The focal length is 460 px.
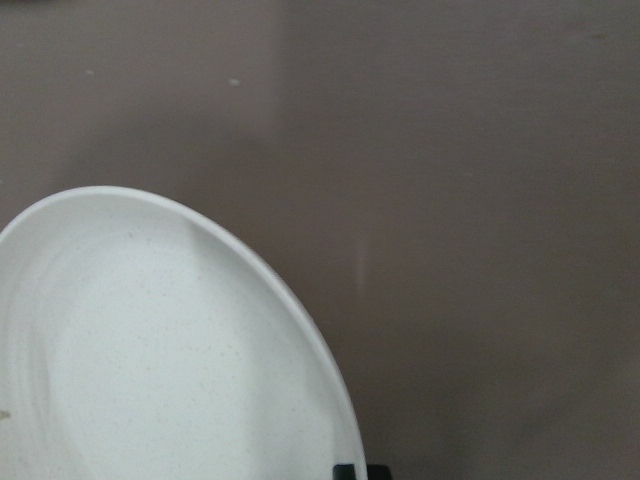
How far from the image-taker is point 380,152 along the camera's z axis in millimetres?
192

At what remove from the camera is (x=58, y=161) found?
24.3 centimetres

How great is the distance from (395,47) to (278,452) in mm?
170

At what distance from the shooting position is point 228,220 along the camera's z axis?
0.218 metres

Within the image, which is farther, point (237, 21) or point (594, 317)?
point (237, 21)

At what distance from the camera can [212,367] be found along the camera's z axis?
0.197 m

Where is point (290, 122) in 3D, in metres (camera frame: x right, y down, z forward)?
(-0.013, -0.051, 0.202)

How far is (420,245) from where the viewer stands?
19.4 cm

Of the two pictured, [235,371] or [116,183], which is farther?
[116,183]

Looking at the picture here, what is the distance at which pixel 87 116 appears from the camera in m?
0.233

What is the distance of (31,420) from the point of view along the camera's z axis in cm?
22.6

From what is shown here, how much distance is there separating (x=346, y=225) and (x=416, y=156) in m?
0.042

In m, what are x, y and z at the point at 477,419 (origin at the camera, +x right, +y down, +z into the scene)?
(0.067, 0.077, 0.197)

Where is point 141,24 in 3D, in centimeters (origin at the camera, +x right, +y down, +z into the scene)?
(-8.4, -10.0, 21.5)

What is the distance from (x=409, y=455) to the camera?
210mm

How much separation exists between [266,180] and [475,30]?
0.342 feet

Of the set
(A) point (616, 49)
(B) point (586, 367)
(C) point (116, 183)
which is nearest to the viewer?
(A) point (616, 49)

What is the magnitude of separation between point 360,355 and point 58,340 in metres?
0.144

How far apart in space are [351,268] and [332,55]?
90 mm

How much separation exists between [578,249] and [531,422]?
0.074 metres

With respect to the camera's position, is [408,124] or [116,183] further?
[116,183]

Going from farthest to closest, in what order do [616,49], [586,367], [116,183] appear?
[116,183] > [586,367] > [616,49]

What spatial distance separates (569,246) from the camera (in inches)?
6.95
